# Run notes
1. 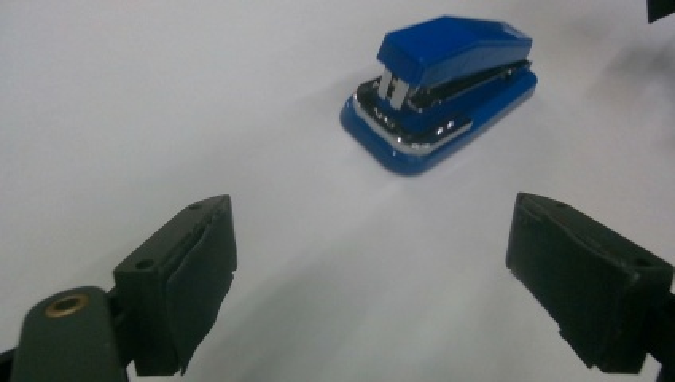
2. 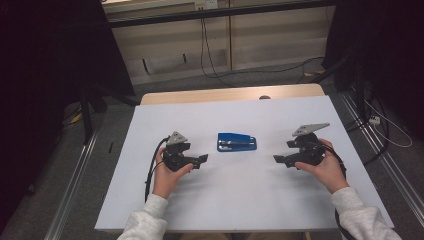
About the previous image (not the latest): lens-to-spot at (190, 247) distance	7cm.
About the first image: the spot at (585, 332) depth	7cm.
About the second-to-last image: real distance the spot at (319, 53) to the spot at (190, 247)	18cm.
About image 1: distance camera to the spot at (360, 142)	18cm.
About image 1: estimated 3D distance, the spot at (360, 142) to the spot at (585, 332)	13cm.
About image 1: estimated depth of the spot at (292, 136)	18cm.
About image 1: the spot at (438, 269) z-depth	15cm.
